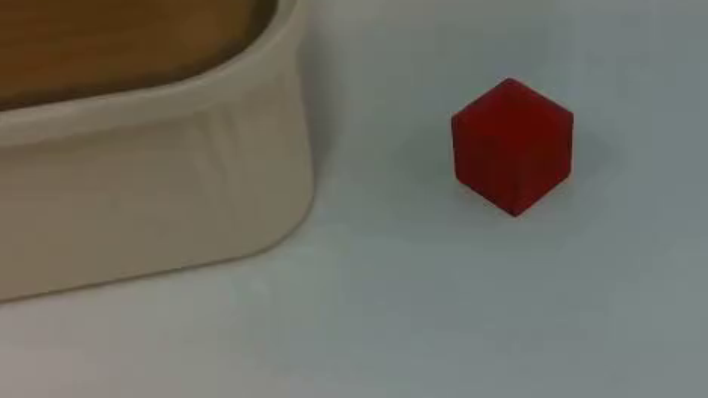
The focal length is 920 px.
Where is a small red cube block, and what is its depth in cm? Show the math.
Position in the image: (512, 145)
Edge pixels: (461, 110), (564, 179)
Size in pixels = √((564 - 461)² + (179 - 110)²) = 124 px
Physical size ≈ 7.3 cm
Distance = focal length × physical size / size in pixels = 920 × 7.3 / 124 = 54.2 cm
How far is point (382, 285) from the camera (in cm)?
50.1
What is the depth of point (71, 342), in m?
0.484
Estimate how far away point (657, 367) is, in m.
0.458
